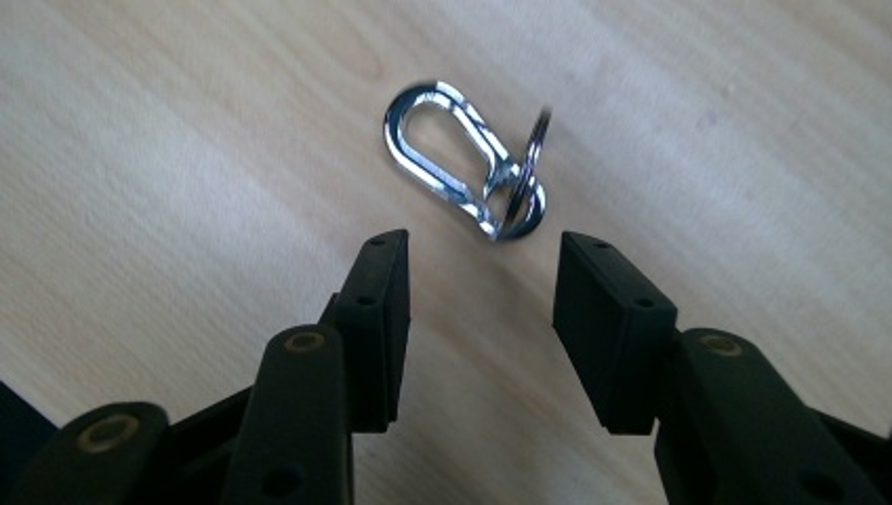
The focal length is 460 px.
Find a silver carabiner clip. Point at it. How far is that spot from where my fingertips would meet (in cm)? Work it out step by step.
Where the fingertips would meet: at (481, 279), depth ≈ 11.2 cm
Silver carabiner clip: at (512, 175), depth ≈ 12.1 cm
Forward = object depth - fingertip depth = 12.1 - 11.2 = 0.9 cm
Right of the fingertips ≈ 0.9 cm
Down from the fingertips ≈ -2.7 cm
Total distance = sqrt(forward^2 + right^2 + down^2) = sqrt(0.9^2 + 0.9^2 + (-2.7)^2) = 3.0 cm
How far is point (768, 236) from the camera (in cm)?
12.0
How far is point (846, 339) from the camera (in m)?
0.120
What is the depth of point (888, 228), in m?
0.118
